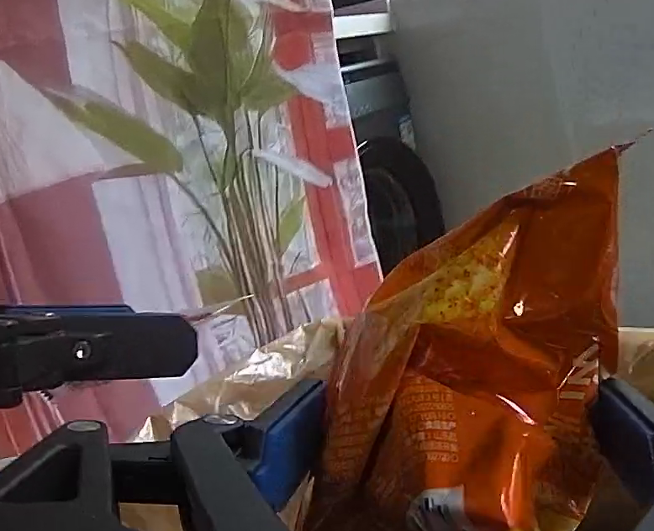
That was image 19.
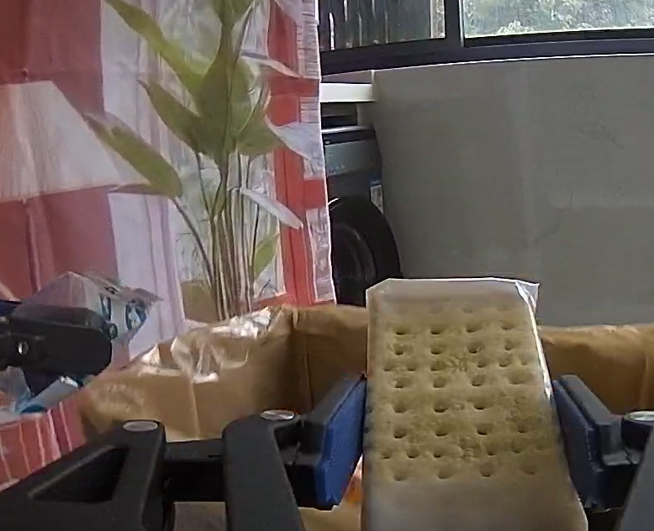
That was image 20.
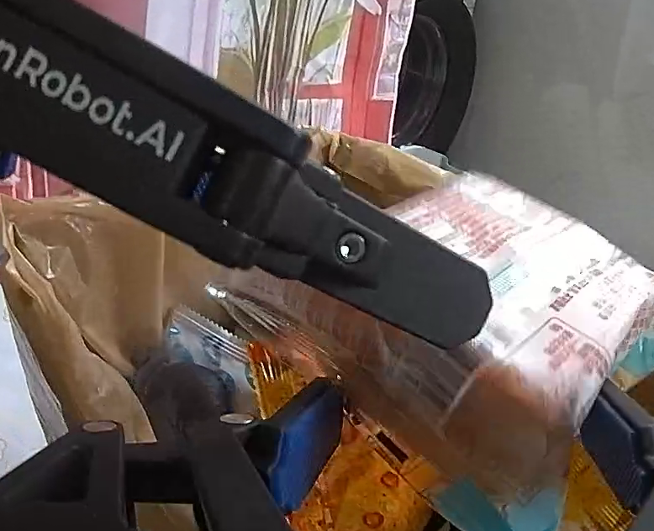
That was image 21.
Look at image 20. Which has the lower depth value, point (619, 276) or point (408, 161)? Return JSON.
{"estimate": "point (619, 276)"}
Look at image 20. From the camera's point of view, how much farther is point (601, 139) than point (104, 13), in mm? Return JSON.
{"estimate_mm": 700}
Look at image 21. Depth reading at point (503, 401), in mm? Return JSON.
{"estimate_mm": 113}
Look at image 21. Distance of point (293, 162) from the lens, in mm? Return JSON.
{"estimate_mm": 83}
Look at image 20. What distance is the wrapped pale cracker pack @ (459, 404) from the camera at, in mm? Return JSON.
{"estimate_mm": 124}
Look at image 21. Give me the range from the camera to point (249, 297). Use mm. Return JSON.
{"estimate_mm": 162}
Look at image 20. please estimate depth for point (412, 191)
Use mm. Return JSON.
{"estimate_mm": 1651}
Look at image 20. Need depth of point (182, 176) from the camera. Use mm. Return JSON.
{"estimate_mm": 772}
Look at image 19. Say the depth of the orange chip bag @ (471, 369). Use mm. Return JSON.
{"estimate_mm": 119}
